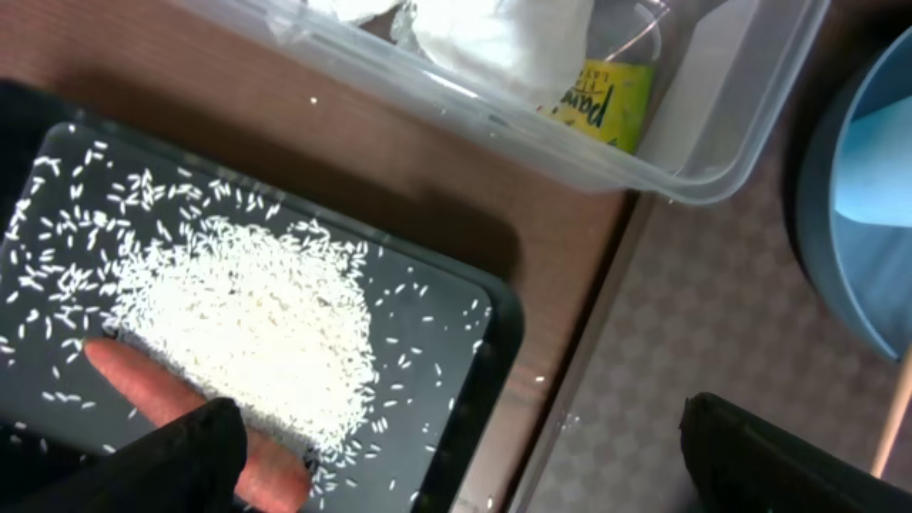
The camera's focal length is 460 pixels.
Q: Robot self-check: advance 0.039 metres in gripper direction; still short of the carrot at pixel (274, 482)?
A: yes
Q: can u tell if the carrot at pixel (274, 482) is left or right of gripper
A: left
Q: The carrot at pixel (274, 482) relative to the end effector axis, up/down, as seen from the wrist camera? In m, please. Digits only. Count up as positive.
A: -0.131
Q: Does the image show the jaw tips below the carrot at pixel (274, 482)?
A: no
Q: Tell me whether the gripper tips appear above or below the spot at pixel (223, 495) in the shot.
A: above
